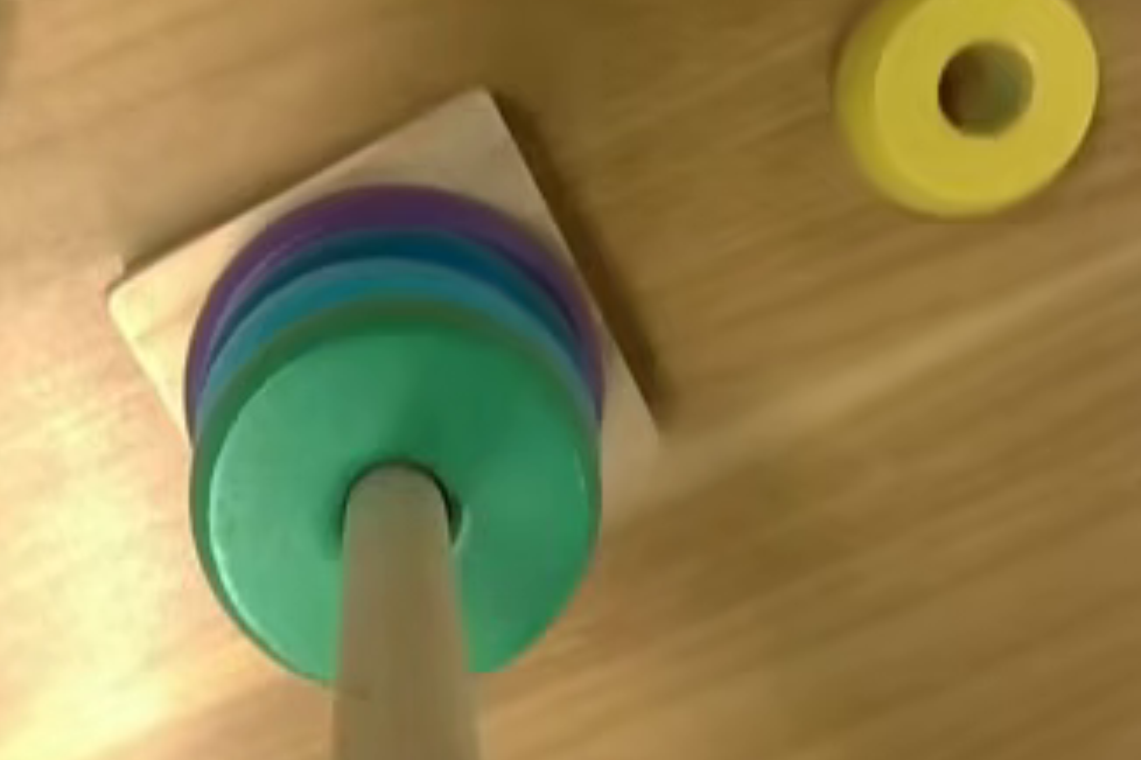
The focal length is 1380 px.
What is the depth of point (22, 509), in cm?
29.3
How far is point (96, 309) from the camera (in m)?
0.283
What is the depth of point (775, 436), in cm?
29.3
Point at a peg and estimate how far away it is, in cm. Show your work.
Location: (411, 726)
Opposite edges: (334, 709), (474, 709)
Span in pixels = 474 − 334 = 140 px
True span ≈ 1.3 cm
Depth = focal length × true span / span in pixels = 1380 × 1.3 / 140 = 12.8 cm
